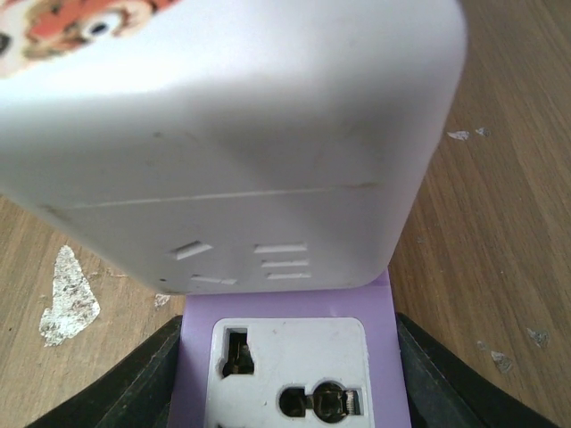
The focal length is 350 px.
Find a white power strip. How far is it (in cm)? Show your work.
Pixel: (296, 361)
Edge pixels: (209, 373), (368, 373)
Span in pixels = 368 - 209 = 159 px
Real span ~ 3.4 cm
Depth = focal length * real span / span in pixels = 350 * 3.4 / 159 = 7.5 cm
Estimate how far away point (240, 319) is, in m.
0.078
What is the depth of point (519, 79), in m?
0.170
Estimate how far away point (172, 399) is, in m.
0.075
